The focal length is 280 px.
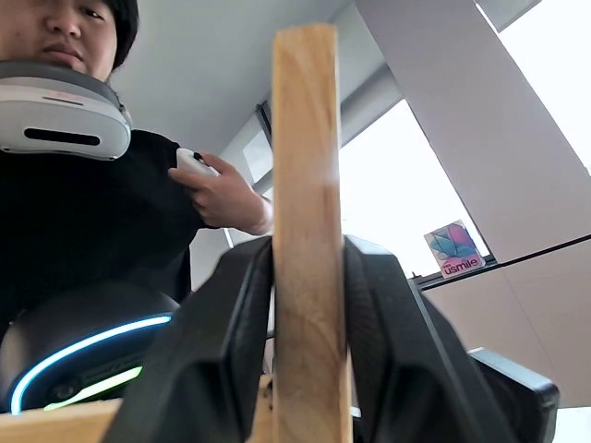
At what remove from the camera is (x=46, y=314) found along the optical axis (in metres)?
0.171

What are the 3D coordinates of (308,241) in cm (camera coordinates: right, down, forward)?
(0.2, 0.2, 8.8)

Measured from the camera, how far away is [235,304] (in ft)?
0.213

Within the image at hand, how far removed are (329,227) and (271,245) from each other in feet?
0.066

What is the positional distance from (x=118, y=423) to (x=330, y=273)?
5.9 centimetres

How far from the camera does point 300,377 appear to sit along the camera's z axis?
0.085 m

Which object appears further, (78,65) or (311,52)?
(78,65)

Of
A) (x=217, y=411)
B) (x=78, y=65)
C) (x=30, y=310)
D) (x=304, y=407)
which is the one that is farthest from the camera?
(x=78, y=65)

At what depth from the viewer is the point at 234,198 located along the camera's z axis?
17.75 inches

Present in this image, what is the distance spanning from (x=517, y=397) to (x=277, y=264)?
0.339ft

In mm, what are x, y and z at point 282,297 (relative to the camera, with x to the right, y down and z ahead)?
(-6, 20, 87)

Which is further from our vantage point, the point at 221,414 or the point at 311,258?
the point at 311,258

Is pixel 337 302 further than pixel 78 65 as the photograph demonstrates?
No

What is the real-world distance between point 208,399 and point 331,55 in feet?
0.344

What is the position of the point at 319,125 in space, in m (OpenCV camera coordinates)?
(0.006, -0.035, 0.090)

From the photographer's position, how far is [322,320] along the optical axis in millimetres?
86

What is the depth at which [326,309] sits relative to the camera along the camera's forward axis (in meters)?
0.086

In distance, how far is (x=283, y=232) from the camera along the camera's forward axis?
0.089 meters

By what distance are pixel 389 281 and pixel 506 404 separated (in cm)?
8.7

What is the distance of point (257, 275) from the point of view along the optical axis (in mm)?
77

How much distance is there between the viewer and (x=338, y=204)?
0.290 feet

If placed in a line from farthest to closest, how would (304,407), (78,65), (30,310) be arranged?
(78,65)
(30,310)
(304,407)

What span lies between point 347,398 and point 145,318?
140 mm
